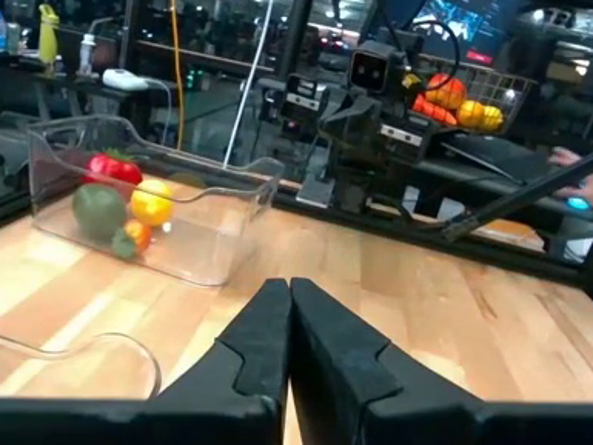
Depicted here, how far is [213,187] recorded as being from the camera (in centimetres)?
75.4

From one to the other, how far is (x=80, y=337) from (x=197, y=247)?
14.4 cm

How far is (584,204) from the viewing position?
3.235 ft

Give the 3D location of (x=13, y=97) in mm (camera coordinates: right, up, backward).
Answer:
(-1900, 837, -3134)

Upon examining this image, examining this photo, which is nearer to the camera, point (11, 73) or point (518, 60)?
point (11, 73)

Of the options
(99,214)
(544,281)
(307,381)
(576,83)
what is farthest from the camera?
(576,83)

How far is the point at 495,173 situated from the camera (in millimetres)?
1114

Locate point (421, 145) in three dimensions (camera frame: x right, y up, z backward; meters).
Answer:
(0.137, 0.086, -0.573)

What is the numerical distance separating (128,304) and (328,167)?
0.430 meters

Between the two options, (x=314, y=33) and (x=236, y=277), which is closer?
(x=236, y=277)

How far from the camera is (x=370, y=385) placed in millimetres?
64

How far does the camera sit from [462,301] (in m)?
0.621

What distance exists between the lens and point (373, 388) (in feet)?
0.206

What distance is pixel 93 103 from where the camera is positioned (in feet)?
6.594

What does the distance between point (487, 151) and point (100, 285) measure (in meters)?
0.997

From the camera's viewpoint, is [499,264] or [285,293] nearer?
[285,293]

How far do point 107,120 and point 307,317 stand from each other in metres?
0.610

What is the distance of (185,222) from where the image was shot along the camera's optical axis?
18.62 inches

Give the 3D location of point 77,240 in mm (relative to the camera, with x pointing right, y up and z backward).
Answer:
(-233, -20, -509)

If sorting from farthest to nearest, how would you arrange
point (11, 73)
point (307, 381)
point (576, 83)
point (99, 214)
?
point (576, 83)
point (11, 73)
point (99, 214)
point (307, 381)

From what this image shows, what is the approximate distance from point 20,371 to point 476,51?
136.0cm

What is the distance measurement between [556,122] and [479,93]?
2.712m

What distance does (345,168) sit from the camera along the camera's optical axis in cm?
76.7
